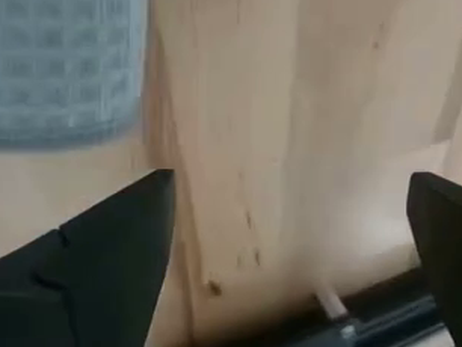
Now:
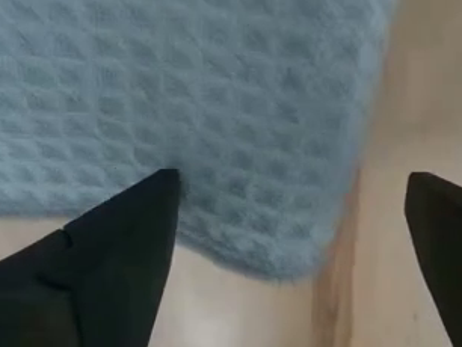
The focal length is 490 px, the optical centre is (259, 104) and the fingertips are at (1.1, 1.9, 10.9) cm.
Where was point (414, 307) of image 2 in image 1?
[240, 165]
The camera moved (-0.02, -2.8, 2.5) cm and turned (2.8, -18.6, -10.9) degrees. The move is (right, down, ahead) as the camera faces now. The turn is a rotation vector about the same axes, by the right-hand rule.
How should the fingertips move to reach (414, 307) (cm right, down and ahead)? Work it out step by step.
Match in image 1: (240, 165)
Lens distortion: small
Corrected for the turn = (240, 165) rotated by (-2.8, 18.6, 10.9) degrees = (388, 203)
Shift in y = 203 - 307 = -104 px
Pixels from centre = 203 - 104 = 99 px
Depth = (focal length · move down - pixels from centre · move ahead) / shift = (490 · (-2.8) - 99 · 2.5) / (-104) = (-1372 - 247.5) / (-104) = -1619.5 / (-104) = 15.6 cm
Right of the camera = (x - centre x) · depth / focal length = (414 - 259) · 15.6 / 490 = 4.9 cm
Down from the camera = (y - centre y) · depth / focal length = (307 - 104) · 15.6 / 490 = 6.5 cm
Offset = (right, down, depth) - fingertips = (4.9, 6.5, 15.6) - (1.1, 1.9, 10.9) = (3.8, 4.6, 4.7) cm
Would closing now pinch that exact spot? no
